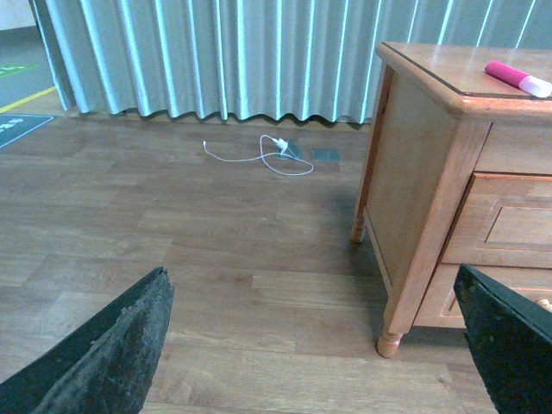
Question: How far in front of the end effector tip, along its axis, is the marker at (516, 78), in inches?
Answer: 13.6

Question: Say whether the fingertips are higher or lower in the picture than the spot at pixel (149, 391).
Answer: higher

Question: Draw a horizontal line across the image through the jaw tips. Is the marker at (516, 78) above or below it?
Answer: above

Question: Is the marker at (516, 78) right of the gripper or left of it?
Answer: right

